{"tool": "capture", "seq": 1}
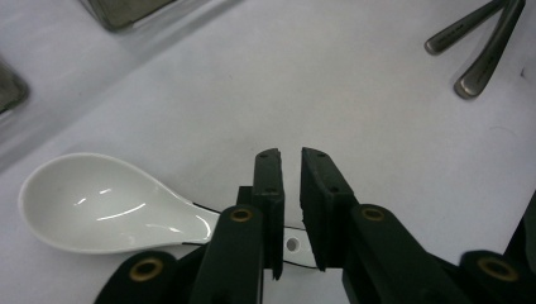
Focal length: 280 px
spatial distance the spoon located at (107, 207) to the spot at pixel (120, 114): 5 cm
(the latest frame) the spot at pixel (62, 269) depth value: 12 cm
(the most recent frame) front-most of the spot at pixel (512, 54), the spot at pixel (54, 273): the spot at pixel (54, 273)
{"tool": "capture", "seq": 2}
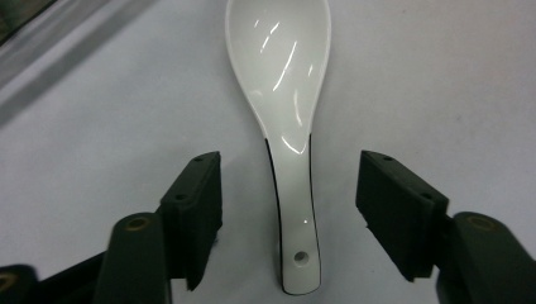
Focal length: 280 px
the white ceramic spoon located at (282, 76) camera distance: 11 cm
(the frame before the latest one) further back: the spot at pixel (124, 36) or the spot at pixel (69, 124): the spot at pixel (124, 36)
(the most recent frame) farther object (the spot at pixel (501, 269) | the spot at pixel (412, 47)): the spot at pixel (412, 47)
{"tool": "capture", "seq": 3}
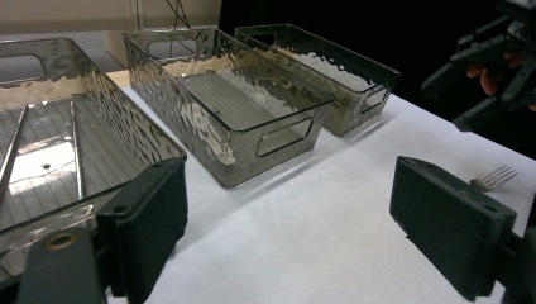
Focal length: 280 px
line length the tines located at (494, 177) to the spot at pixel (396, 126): 16 cm
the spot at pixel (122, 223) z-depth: 6 cm
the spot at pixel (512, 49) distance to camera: 28 cm
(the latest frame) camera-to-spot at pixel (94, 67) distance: 29 cm
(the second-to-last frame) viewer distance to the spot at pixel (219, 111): 12 cm
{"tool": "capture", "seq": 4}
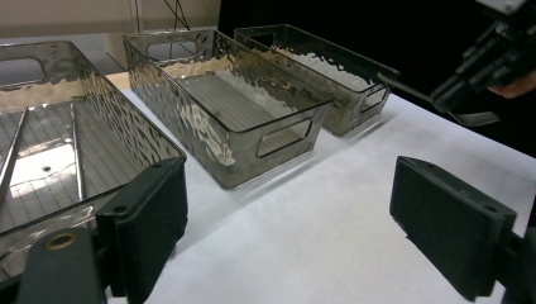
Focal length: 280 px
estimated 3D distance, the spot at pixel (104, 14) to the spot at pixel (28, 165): 153 cm
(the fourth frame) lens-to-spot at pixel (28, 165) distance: 27 cm
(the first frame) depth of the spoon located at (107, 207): 13 cm
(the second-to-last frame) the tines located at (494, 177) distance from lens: 40 cm
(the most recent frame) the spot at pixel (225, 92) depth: 45 cm
